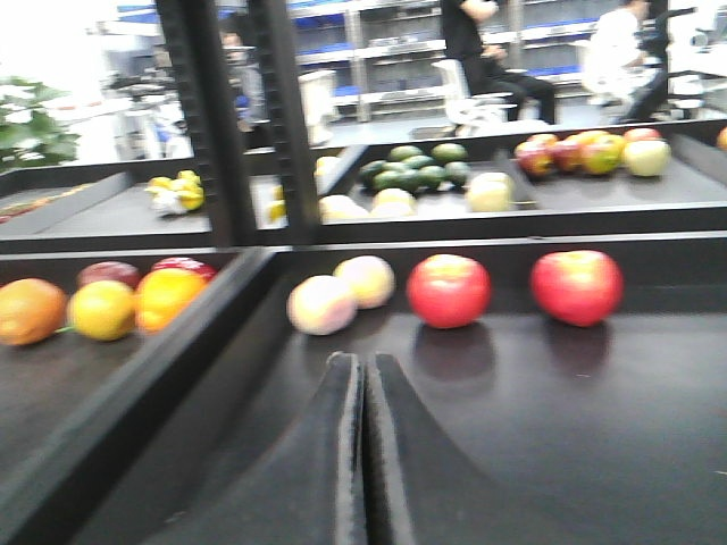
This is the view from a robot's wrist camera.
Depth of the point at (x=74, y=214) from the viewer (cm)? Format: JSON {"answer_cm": 148.4}
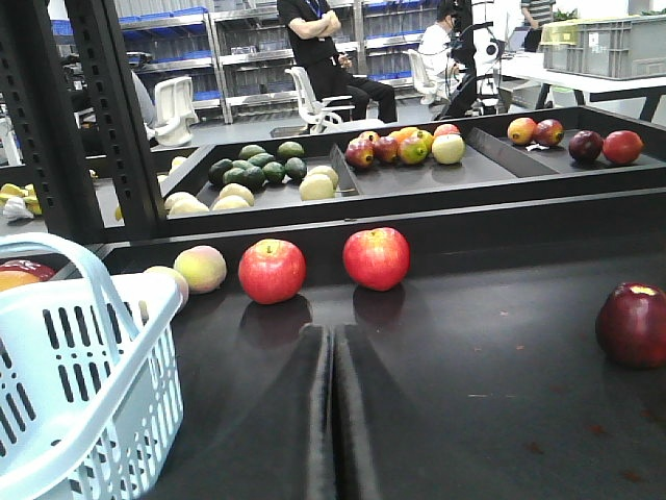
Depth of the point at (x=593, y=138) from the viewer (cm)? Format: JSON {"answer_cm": 119.1}
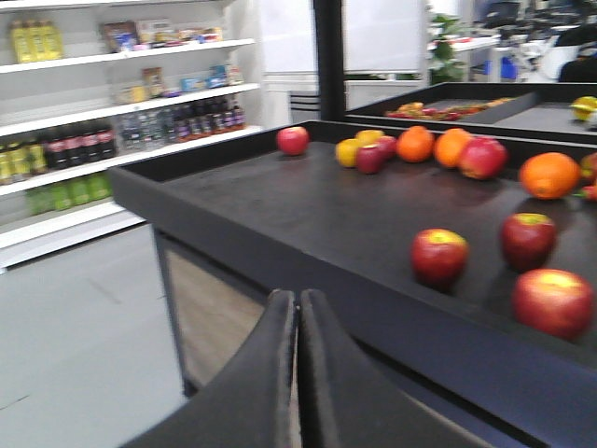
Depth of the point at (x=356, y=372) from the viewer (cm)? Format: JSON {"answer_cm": 7.9}
